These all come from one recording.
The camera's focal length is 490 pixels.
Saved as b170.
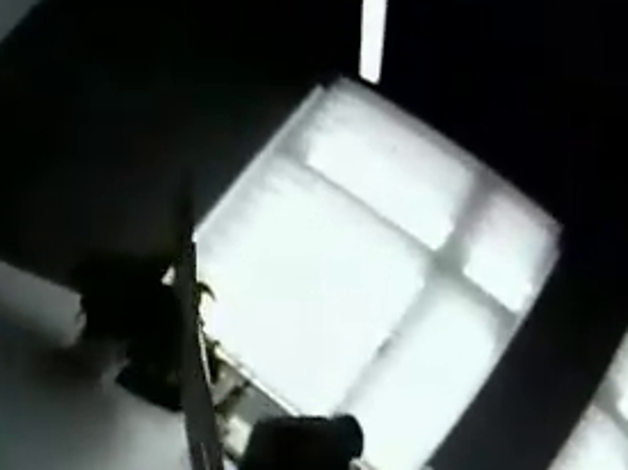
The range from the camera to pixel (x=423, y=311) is 2.49 m.
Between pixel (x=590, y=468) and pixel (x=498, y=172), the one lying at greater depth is pixel (x=498, y=172).
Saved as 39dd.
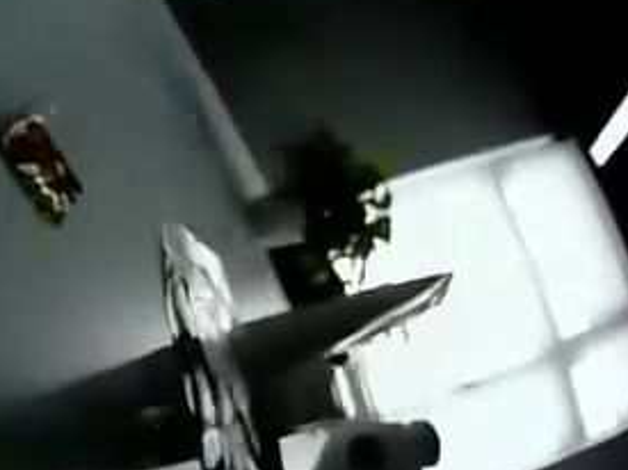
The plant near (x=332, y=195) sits 1.12 m from the camera.
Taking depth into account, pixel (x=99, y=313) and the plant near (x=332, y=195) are 0.90 m apart.
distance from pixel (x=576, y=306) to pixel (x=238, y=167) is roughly 2.11 m
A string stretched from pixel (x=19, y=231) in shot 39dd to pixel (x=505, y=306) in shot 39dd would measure 2.57 m.
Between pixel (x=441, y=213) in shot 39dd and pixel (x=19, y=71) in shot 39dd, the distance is 2.55 m.
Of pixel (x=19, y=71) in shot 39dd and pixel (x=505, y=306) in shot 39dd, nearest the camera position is pixel (x=19, y=71) in shot 39dd.
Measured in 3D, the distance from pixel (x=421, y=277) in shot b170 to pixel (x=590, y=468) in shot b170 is 1.51 m.
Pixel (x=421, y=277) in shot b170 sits 2.55 m from the camera.
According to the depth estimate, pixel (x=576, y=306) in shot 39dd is 2.42 m from the camera.
